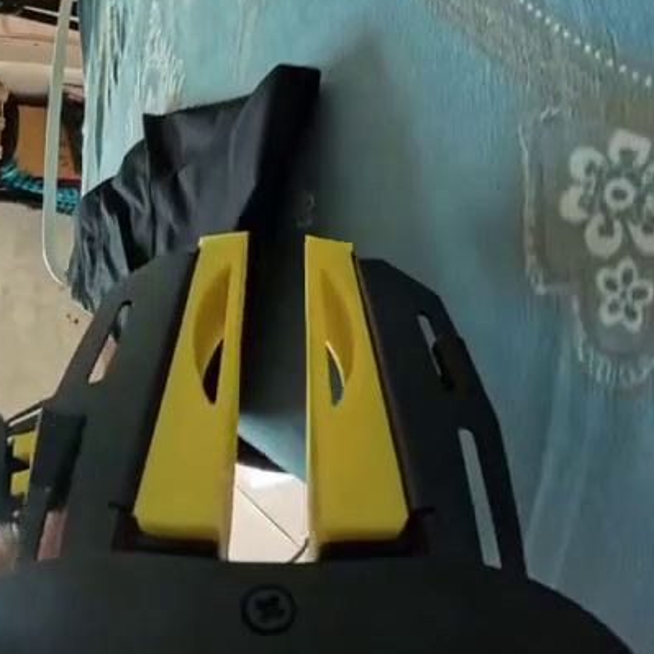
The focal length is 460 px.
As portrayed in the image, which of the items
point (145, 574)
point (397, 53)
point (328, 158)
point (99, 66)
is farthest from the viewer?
point (99, 66)

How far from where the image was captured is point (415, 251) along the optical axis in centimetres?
23.0

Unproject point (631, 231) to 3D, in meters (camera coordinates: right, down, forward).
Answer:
(0.111, -0.030, 0.145)

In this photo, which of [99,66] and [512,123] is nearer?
[512,123]

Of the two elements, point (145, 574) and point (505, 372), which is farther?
point (505, 372)

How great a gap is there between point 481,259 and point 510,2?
11.9cm

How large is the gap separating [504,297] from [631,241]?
6.0 cm

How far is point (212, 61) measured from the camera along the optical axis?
1.411 ft

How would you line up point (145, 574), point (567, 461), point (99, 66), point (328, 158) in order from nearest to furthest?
point (145, 574) < point (567, 461) < point (328, 158) < point (99, 66)

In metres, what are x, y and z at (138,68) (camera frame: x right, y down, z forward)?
(-0.330, -0.453, 0.680)

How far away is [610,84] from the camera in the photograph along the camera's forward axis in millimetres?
141

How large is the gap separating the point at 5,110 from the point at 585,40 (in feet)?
10.279

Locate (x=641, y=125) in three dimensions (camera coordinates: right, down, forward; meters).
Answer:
(0.117, -0.067, 0.135)

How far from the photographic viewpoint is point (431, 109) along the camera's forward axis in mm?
211

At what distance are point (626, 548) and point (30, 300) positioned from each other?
4.014m

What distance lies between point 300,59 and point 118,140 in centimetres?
67.2

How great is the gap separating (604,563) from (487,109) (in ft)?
0.647

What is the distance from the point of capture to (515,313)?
0.617 feet

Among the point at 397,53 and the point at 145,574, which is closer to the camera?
the point at 145,574

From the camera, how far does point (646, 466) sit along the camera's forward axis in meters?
0.145

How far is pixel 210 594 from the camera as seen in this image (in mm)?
51

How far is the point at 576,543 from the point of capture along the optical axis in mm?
166

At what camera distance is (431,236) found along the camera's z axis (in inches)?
8.68
